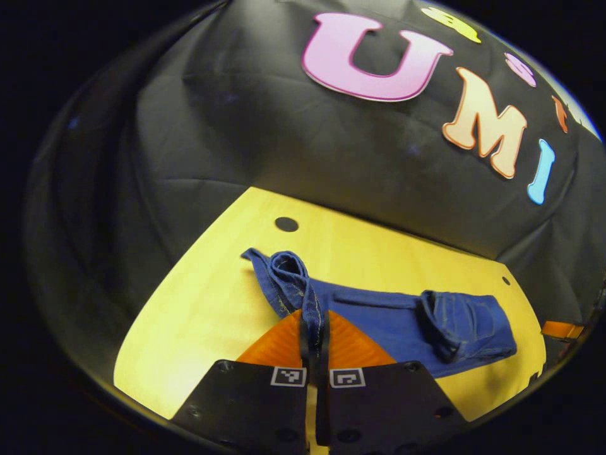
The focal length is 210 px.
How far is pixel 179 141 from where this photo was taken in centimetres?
42.7

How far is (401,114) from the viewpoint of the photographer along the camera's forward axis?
1.100 feet

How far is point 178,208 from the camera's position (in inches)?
21.43

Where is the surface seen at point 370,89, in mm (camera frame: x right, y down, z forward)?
(133, -332, 313)

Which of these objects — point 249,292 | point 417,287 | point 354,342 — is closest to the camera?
point 354,342

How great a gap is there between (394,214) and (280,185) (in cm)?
31.9

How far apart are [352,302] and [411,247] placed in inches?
12.16

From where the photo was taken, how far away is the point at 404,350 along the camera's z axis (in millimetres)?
203

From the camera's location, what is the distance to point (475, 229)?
0.467 meters

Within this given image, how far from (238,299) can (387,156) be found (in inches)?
17.25

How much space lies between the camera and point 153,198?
507 millimetres

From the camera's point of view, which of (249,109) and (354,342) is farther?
(249,109)

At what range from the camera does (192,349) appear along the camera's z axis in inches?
6.61

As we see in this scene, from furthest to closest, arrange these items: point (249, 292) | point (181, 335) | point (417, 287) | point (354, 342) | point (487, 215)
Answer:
point (487, 215), point (417, 287), point (249, 292), point (181, 335), point (354, 342)

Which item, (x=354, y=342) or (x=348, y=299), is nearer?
(x=354, y=342)

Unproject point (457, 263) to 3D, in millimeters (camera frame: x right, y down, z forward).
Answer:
(460, 119, 464)

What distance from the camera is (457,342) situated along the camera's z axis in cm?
17.2

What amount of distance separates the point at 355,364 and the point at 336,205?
1.584ft

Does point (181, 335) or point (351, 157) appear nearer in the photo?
point (181, 335)

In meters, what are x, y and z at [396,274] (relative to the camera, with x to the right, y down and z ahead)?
(0.192, 0.111, 0.377)

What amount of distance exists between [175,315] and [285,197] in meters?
0.432

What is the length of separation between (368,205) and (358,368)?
48.5cm

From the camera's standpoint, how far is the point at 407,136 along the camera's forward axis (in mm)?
364
